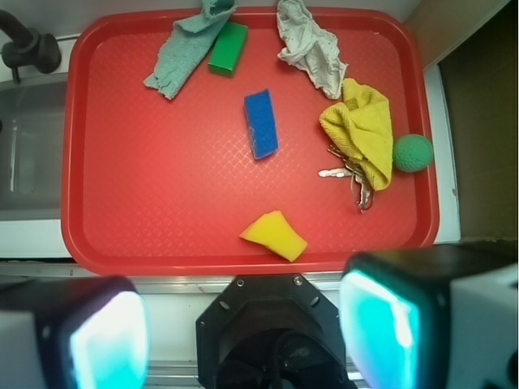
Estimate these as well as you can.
Operator: teleop here, will the green block fit between the pads at 0.57 inches open? Yes or no?
Robot: No
Operator: What's the 3D distance the green block at pixel (228, 49) to the tray at pixel (163, 203)? In inches, please. Answer in a sentence.
Robot: The tray lies at a distance from the green block of about 7.3 inches.
Operator: What's the depth of the tray in this frame? In inches, please. Answer in a sentence.
Robot: The z-distance from the camera to the tray is 11.2 inches.
